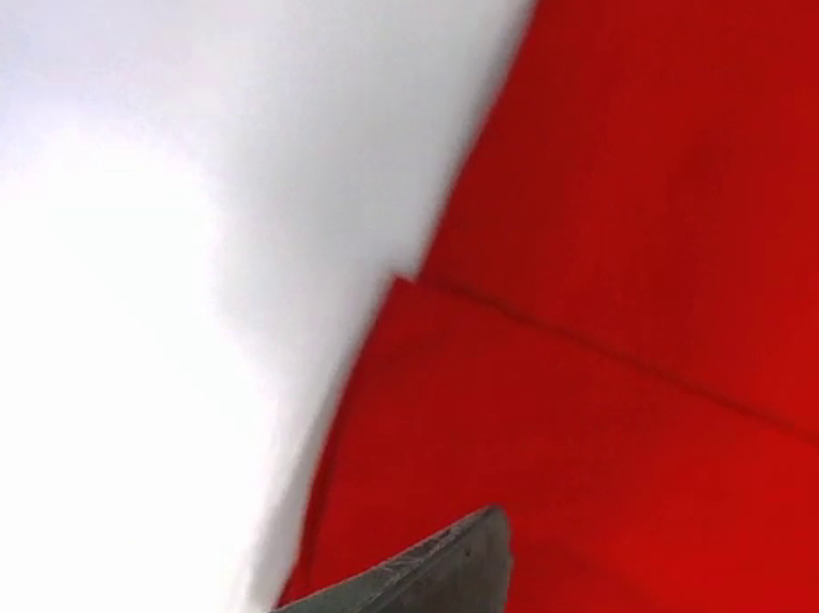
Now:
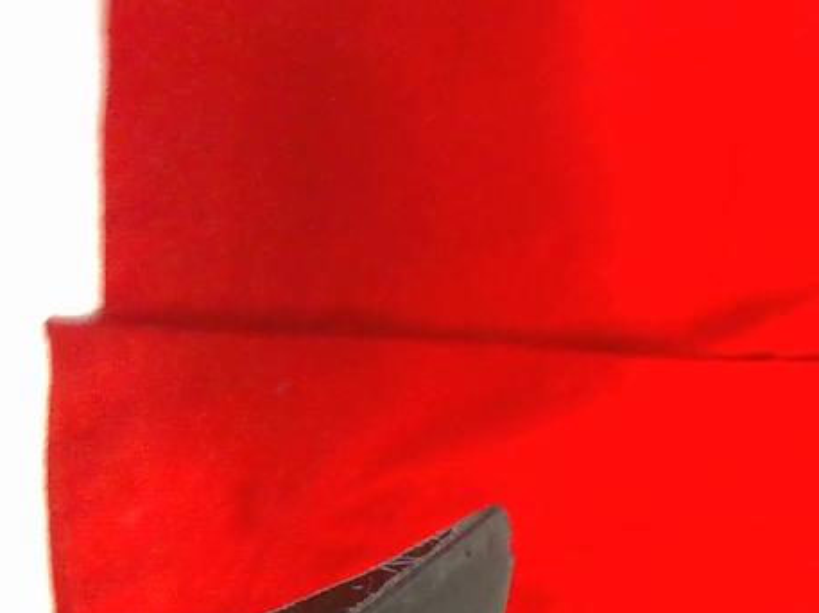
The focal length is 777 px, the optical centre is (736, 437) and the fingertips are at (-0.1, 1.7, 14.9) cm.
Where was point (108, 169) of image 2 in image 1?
[455, 188]
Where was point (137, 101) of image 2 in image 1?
[487, 147]
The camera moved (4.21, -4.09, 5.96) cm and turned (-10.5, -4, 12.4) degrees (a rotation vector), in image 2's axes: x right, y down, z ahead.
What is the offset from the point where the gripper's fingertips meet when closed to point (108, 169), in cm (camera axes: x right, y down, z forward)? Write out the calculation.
Same point in image 1: (455, 188)
Lens distortion: small
With the camera's turn undone = (455, 188) rotated by (10.5, 4, -12.4) degrees = (433, 95)
Parallax in x = 433 - 108 = 325 px
Pixels from centre = 433 - 736 = -303 px
Depth = (focal length · move right - pixels from centre · move ahead) / parallax = (777 · 4.21 - (-303) · 5.96) / 325 = (3271.17 - (-1805.88)) / 325 = 5077.05 / 325 = 15.6 cm
Right of the camera ≈ -12.8 cm
Down from the camera ≈ -5.5 cm
From the fingertips = (right, down, depth) - fingertips = (-12.8, -5.5, 15.6) - (-0.1, 1.7, 14.9) = (-12.7, -7.2, 0.7) cm
Between the fingers? no
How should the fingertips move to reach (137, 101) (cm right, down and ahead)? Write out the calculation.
Same point in image 1: (487, 147)
Lens distortion: small
With the camera's turn undone = (487, 147) rotated by (10.5, 4, -12.4) degrees = (452, 42)
Parallax in x = 452 - 137 = 315 px
Pixels from centre = 452 - 736 = -284 px
Depth = (focal length · move right - pixels from centre · move ahead) / parallax = (777 · 4.21 - (-284) · 5.96) / 315 = (3271.17 - (-1692.64)) / 315 = 4963.81 / 315 = 15.8 cm
Right of the camera ≈ -12.4 cm
Down from the camera ≈ -6.9 cm
From the fingertips = (right, down, depth) - fingertips = (-12.4, -6.9, 15.8) - (-0.1, 1.7, 14.9) = (-12.3, -8.6, 0.9) cm
Between the fingers? no
